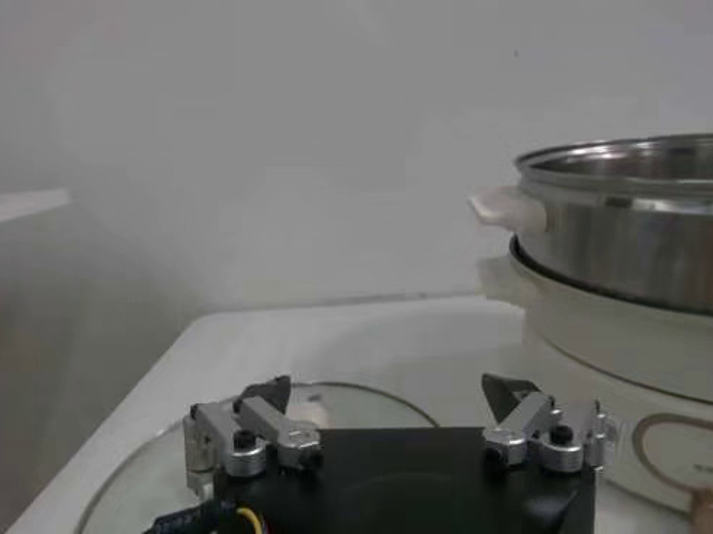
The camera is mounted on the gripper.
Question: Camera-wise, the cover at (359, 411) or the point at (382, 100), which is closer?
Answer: the cover at (359, 411)

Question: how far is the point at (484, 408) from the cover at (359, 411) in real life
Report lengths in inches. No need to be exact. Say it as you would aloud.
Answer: five inches

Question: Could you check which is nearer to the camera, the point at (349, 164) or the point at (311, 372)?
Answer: the point at (311, 372)

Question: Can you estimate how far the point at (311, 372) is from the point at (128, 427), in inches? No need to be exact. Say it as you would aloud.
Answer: seven inches

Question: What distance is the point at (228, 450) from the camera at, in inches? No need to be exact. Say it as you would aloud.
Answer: six inches

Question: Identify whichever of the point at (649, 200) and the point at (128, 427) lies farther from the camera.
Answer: the point at (128, 427)

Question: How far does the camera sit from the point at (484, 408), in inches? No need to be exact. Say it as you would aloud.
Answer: seventeen inches

